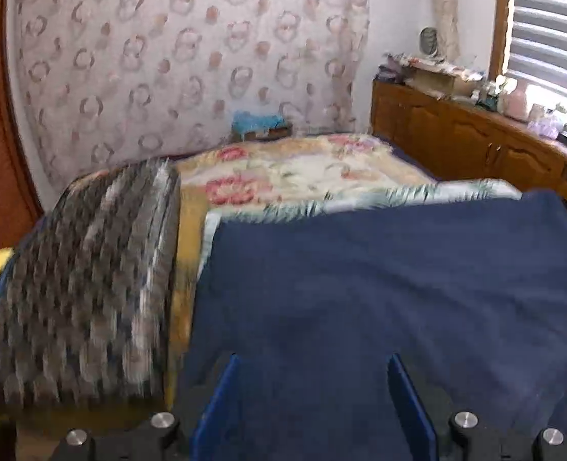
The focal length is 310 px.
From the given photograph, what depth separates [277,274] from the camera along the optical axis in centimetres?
27.8

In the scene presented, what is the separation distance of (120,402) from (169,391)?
35 millimetres

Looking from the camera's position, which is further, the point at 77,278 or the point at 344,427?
the point at 77,278

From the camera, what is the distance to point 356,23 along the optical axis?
177.8 cm

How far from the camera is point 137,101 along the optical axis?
1653 mm

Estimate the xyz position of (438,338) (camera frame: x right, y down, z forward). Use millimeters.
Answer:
(118, 80, 209)

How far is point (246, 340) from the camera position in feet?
0.68

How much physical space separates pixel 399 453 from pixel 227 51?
204.4cm

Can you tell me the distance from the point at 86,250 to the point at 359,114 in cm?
229.0

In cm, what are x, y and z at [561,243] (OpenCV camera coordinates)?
(35.5, 0.0, 28.8)

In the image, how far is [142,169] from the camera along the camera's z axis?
0.34m

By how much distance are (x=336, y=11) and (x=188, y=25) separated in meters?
0.94

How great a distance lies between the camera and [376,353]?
206 mm

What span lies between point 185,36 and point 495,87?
1.86m

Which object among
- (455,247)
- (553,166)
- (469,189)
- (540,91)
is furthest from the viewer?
(540,91)

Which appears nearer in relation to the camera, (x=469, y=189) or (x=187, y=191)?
(x=187, y=191)

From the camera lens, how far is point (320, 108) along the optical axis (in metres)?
2.05

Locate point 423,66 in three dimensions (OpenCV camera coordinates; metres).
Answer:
(0.783, -1.012, 1.553)

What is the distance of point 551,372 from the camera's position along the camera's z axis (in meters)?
0.17

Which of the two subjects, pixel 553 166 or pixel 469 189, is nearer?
pixel 469 189

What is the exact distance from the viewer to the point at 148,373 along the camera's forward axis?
5.12 inches

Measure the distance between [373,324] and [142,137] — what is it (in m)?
1.94

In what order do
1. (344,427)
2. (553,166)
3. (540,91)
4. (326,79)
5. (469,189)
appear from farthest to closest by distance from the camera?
(326,79), (540,91), (553,166), (469,189), (344,427)
